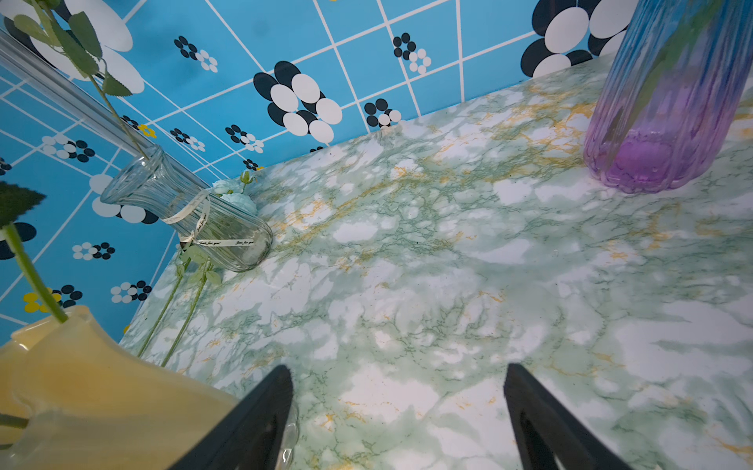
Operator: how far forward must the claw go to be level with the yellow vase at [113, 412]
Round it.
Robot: approx. 4 cm
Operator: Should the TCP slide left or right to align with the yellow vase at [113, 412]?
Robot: left
